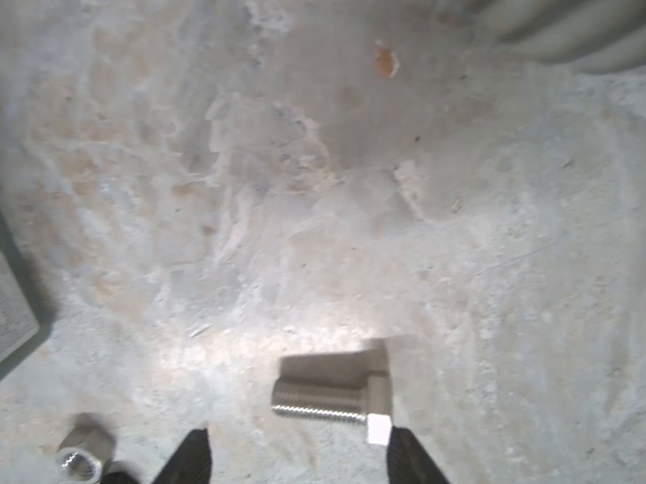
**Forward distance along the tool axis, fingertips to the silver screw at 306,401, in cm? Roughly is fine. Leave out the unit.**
5

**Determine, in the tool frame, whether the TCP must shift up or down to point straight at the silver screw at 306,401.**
down

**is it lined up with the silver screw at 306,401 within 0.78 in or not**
no

